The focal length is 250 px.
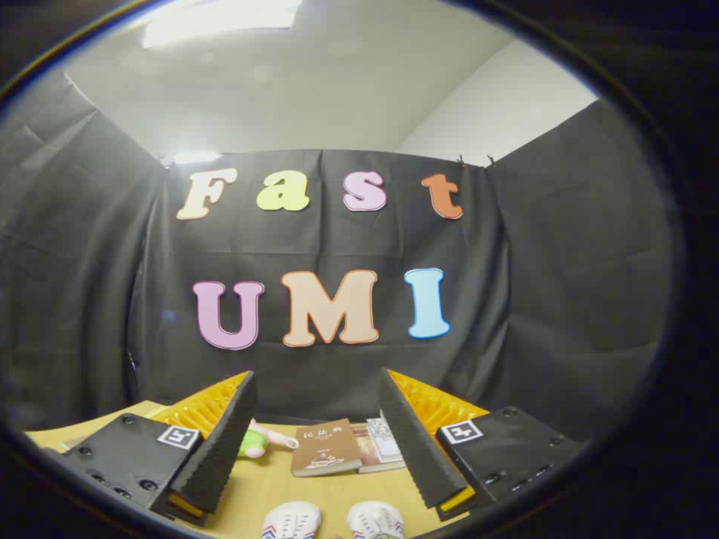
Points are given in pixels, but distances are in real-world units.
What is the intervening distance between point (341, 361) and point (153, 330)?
84.3cm

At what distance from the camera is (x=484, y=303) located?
3.287 ft

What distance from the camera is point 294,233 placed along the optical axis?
1.028 meters

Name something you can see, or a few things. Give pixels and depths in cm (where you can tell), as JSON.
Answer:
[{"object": "table", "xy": [262, 486]}, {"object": "brown book", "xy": [326, 448], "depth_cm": 46.5}]

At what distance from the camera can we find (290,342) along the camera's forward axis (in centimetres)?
88.6

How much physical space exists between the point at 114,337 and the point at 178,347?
30.9cm

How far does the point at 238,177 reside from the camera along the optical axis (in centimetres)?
110.8

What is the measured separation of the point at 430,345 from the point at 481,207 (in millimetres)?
825

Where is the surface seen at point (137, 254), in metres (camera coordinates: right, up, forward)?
(-1.028, 0.096, 0.804)

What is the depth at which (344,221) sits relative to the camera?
3.511 feet

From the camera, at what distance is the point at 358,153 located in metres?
1.232

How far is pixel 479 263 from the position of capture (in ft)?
3.394

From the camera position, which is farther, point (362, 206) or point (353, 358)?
point (362, 206)

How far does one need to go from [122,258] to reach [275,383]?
926mm

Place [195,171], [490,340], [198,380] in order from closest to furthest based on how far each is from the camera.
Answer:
1. [198,380]
2. [490,340]
3. [195,171]

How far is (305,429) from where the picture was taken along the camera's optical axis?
23.13 inches

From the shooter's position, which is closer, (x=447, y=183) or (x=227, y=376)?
(x=227, y=376)

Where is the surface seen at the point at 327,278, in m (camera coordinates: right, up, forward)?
(-0.127, -0.039, 0.983)
